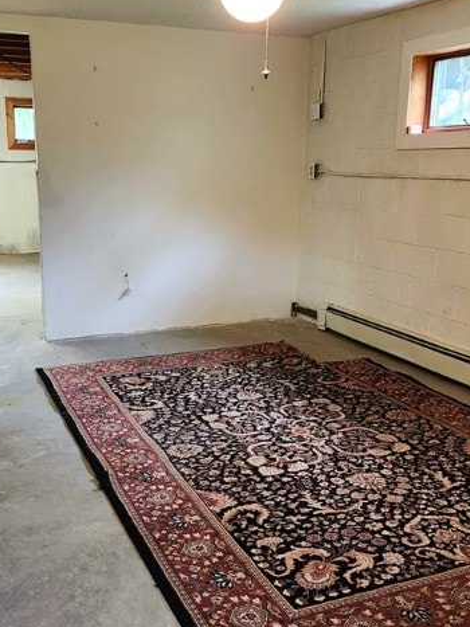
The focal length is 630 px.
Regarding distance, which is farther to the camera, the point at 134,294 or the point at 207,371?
the point at 134,294

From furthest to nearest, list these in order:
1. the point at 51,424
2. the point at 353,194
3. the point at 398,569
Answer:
the point at 353,194
the point at 51,424
the point at 398,569

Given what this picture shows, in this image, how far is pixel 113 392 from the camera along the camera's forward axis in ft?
12.3

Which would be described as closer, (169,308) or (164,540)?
(164,540)

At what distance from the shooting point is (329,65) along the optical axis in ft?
16.6

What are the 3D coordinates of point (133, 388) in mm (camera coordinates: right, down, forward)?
(-622, 460, 3827)

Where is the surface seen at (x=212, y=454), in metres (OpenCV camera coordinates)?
(-0.11, 0.68, 3.03)

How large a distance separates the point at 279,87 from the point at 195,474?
142 inches

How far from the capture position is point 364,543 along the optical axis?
2350mm

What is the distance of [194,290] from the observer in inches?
209

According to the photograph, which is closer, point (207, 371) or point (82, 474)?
point (82, 474)

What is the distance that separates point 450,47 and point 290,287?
2.43 m

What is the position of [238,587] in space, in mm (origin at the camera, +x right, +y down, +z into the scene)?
(10, 903, 2079)

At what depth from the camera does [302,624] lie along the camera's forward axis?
6.27 feet

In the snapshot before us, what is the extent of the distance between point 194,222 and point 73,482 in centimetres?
287

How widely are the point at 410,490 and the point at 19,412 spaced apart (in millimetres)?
2107

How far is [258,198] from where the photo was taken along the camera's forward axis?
538cm

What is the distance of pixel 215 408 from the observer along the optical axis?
11.7 ft

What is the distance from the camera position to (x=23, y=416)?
3.43m

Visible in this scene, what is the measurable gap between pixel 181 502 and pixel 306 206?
3496 mm

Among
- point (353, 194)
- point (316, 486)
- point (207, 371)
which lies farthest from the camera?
point (353, 194)

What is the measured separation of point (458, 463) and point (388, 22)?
3.07 meters

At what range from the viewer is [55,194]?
466cm
